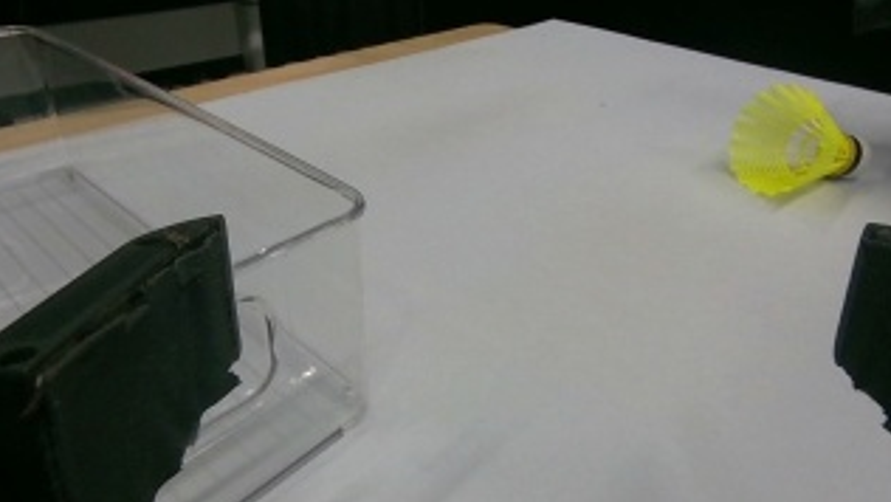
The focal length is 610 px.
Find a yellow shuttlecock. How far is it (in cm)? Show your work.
Position in the image: (793, 150)
Edges: (747, 186), (828, 111)
Apparent span = √((828 - 747)² + (186 - 111)²) = 110 px
True span ≈ 5.9 cm
Depth = focal length × true span / apparent span = 610 × 5.9 / 110 = 32.7 cm
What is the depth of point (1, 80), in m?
0.303
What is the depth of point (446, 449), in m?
0.193
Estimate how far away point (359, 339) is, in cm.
18.4
